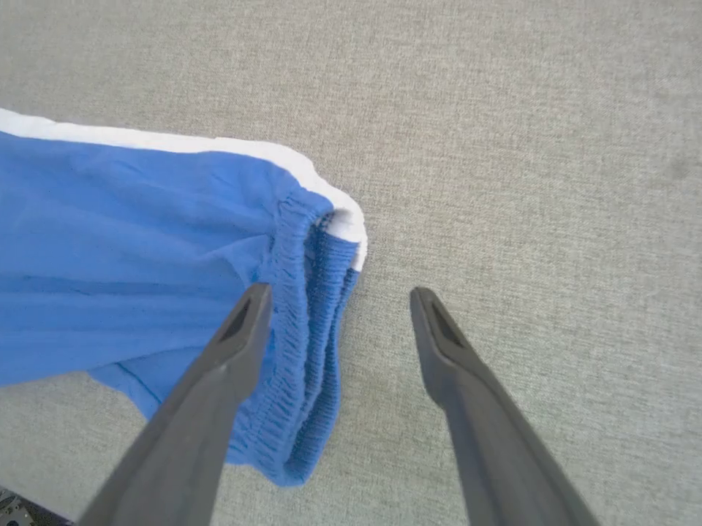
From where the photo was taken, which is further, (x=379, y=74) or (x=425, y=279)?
(x=379, y=74)

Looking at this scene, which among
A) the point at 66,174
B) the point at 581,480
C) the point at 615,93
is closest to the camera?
the point at 581,480

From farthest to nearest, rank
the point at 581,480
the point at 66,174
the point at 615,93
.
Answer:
the point at 66,174
the point at 615,93
the point at 581,480

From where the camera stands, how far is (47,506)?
0.595 ft

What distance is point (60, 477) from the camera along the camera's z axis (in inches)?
7.07

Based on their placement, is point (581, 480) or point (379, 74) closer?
point (581, 480)

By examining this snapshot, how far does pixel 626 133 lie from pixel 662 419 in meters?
0.114

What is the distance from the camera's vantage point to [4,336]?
0.181 m

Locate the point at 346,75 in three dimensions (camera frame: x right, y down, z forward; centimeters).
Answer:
(-0.2, -9.4, 18.1)

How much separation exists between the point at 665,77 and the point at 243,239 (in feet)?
0.646

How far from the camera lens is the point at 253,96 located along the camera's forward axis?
0.187 m

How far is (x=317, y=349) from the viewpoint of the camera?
0.451 feet

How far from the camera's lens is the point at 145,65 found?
20.3 cm

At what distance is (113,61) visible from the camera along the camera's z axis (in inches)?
8.20

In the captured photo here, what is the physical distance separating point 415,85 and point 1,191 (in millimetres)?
240

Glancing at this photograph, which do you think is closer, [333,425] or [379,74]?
[333,425]

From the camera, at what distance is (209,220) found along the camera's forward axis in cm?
16.3

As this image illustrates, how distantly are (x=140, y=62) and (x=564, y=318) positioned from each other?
0.849 ft

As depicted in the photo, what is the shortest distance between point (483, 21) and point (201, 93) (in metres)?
0.149

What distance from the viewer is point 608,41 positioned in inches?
6.58

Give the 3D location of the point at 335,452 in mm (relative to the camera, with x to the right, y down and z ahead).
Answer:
(-7, 81, 155)

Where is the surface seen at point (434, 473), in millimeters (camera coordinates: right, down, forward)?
(34, 84, 147)

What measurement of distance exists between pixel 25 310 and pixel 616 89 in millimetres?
309
